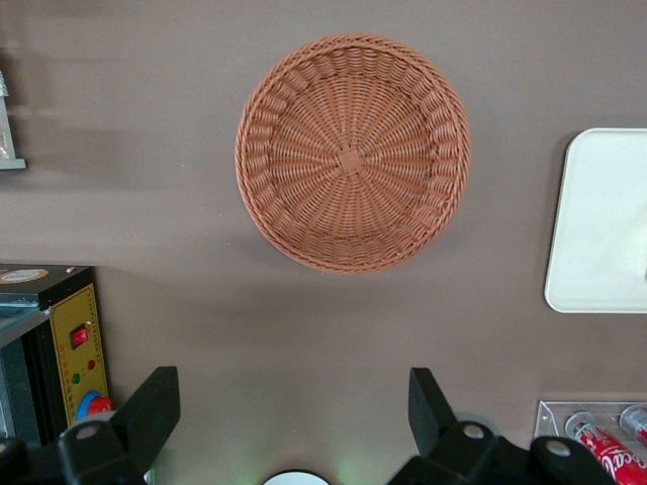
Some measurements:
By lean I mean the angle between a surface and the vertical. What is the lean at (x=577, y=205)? 90 degrees.
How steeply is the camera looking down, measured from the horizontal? 76 degrees.
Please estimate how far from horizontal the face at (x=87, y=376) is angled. 88 degrees.
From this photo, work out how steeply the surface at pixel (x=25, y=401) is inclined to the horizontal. 1 degree.
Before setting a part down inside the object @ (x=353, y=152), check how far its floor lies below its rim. 4.5 centimeters.
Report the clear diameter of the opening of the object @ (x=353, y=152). 27.3 centimeters.
